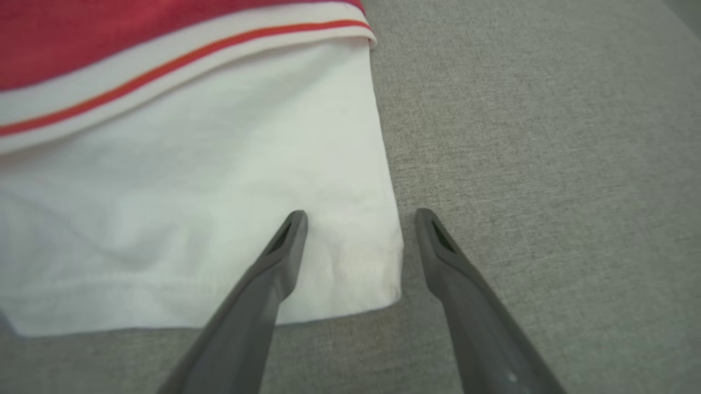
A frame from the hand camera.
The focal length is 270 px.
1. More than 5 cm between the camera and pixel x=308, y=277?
yep
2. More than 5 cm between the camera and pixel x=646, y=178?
yep
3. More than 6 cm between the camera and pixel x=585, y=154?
yep
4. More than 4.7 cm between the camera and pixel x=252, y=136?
yep
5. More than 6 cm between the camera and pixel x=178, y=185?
yep
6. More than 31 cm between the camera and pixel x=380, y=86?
nope
